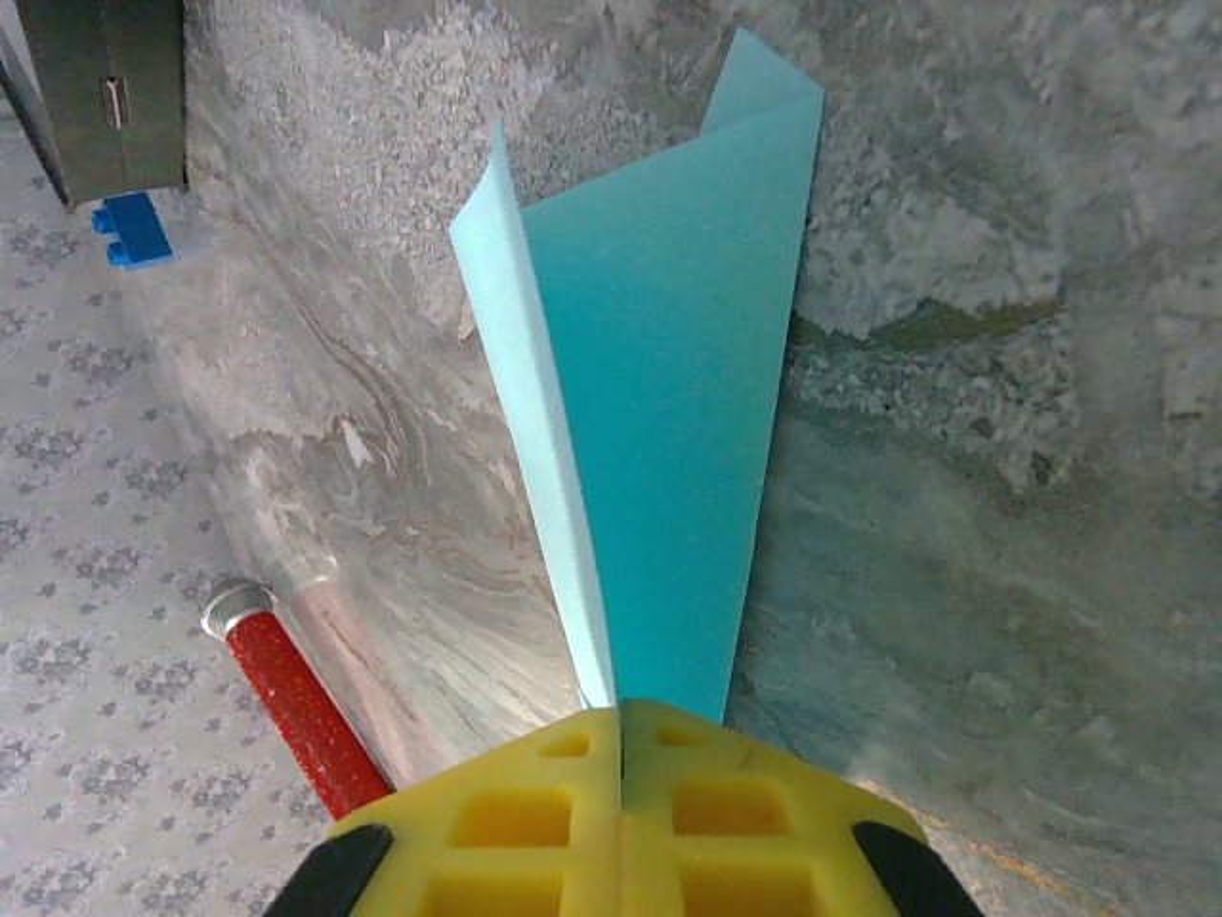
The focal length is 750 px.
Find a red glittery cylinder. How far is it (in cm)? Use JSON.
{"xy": [346, 778], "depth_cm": 49.7}
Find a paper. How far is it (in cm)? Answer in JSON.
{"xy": [634, 295], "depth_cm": 10.6}
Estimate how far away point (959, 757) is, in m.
0.097
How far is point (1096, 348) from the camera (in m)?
0.066
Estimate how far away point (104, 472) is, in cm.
67.2
